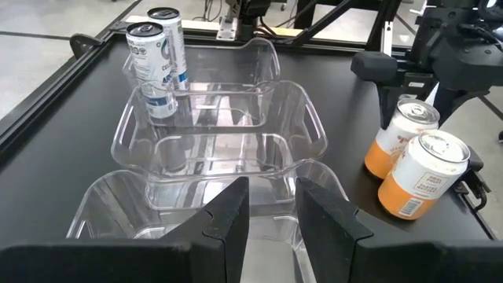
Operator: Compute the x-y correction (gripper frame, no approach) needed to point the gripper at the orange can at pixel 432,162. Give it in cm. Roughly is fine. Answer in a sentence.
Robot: To center the orange can at pixel 432,162 on the tool axis, the gripper moves 19cm to the right and 6cm down.
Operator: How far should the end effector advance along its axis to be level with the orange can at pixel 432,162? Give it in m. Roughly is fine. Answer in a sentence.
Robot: The approach-axis offset between the TCP and the orange can at pixel 432,162 is 0.17m.
